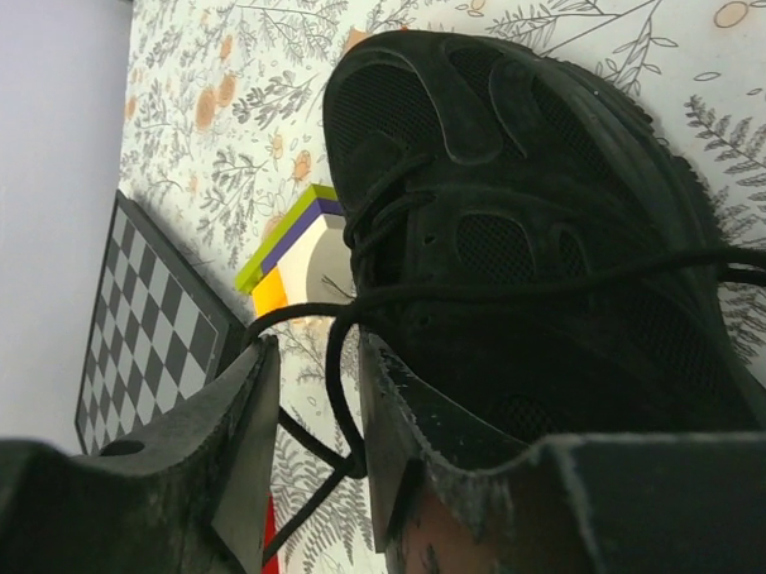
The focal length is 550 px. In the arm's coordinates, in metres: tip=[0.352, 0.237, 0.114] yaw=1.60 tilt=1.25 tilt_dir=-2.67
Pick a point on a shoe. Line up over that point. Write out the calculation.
Shoe: at (511, 183)
Where the gripper would land: (543, 349)
Offset right in the image ~ 0.034 m (measured parallel to the ground, though from here the point appears left of the landing spot)
Offset up in the image ~ 0.045 m
Image right, in the arm's axes = (cos(yaw), sin(yaw)) = (cos(1.60), sin(1.60)) = (-0.029, 1.000)
Image up, in the arm's axes = (-sin(yaw), cos(yaw)) = (-1.000, -0.029)
Move = offset right * image right + offset up * image up = 0.034 * (-0.029, 1.000) + 0.045 * (-1.000, -0.029) = (-0.046, 0.033) m
New position = tip + move = (0.352, 0.237) + (-0.046, 0.033) = (0.306, 0.270) m
Length of the move = sqrt((-0.046)**2 + 0.033**2) = 0.057 m
Already lined up (within 0.02 m)? 0.057 >= 0.02, so no
